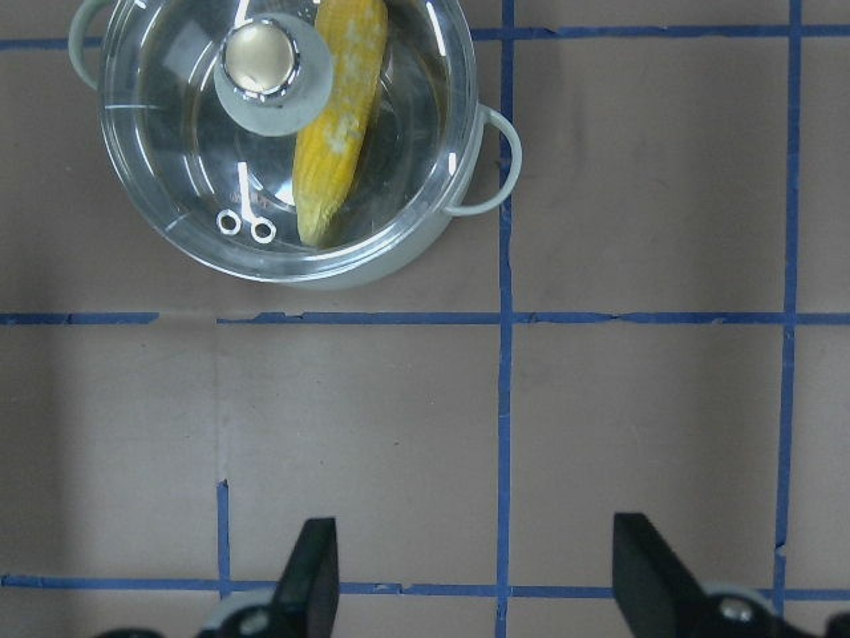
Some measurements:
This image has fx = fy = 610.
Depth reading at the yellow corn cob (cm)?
42.9 centimetres
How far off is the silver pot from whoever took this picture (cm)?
45.9 centimetres
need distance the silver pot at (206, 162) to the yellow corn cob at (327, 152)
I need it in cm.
10.0 centimetres
